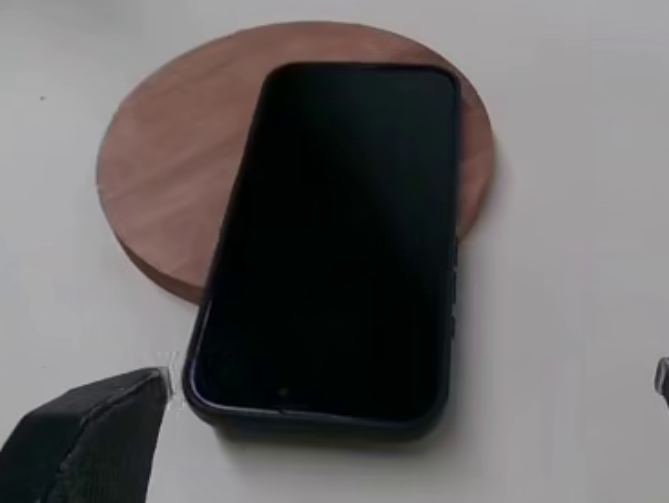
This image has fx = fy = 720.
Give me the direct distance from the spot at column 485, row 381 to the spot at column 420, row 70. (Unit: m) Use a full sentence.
A string stretched from the spot at column 485, row 381 to the spot at column 420, row 70 would measure 0.117 metres.
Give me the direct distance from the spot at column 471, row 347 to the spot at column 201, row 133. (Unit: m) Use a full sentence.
A string stretched from the spot at column 471, row 347 to the spot at column 201, row 133 would measure 0.122 metres.
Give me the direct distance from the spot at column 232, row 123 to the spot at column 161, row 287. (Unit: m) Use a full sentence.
A string stretched from the spot at column 232, row 123 to the spot at column 161, row 287 would measure 0.068 metres.
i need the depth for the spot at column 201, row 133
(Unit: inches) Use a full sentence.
Along the camera's viewing axis, the spot at column 201, row 133 is 10.2 inches out.
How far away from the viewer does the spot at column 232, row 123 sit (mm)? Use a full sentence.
The spot at column 232, row 123 appears at a camera distance of 262 millimetres.
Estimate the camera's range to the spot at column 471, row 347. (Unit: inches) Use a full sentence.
The camera sees the spot at column 471, row 347 at a depth of 8.2 inches.
